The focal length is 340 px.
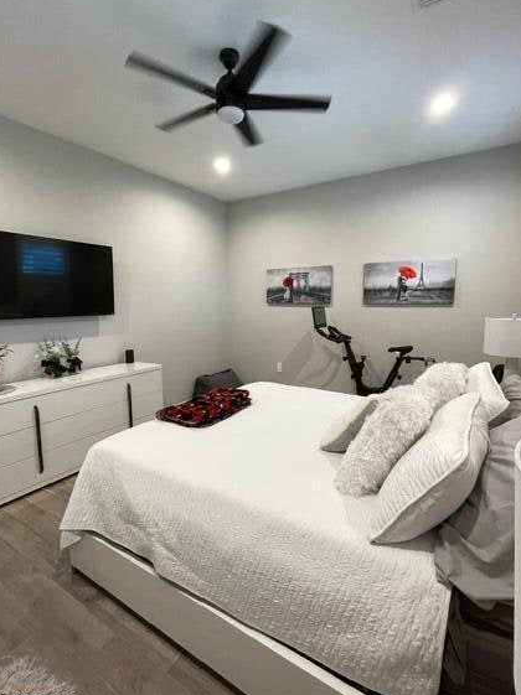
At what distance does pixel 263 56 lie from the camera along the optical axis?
5.53ft

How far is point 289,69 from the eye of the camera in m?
2.09

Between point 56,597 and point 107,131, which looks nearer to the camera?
point 56,597

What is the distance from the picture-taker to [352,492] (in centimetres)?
128

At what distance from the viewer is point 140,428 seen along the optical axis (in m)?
1.89

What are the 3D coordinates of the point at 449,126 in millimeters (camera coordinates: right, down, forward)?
(1511, -1770, 2769)

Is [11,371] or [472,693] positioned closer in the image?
[472,693]

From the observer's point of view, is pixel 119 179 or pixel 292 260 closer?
pixel 119 179

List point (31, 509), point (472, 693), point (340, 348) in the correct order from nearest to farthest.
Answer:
point (472, 693), point (31, 509), point (340, 348)

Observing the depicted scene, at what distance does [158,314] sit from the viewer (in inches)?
153

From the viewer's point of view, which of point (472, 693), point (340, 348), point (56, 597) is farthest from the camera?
point (340, 348)

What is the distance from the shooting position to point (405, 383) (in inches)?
147

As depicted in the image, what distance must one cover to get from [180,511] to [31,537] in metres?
1.32

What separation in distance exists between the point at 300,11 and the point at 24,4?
1340mm

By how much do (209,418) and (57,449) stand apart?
1.39m

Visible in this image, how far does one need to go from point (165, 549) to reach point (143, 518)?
0.15 meters

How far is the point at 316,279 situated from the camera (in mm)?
4170

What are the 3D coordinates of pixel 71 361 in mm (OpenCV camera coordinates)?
(-1599, 113, 2867)

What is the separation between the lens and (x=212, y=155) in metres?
3.21

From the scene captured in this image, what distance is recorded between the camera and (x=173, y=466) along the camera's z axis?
1.47 meters

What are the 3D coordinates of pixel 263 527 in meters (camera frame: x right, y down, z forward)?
(0.01, 0.60, 1.17)

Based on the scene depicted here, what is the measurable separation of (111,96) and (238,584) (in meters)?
2.91

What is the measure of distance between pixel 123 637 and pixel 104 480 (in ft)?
2.02
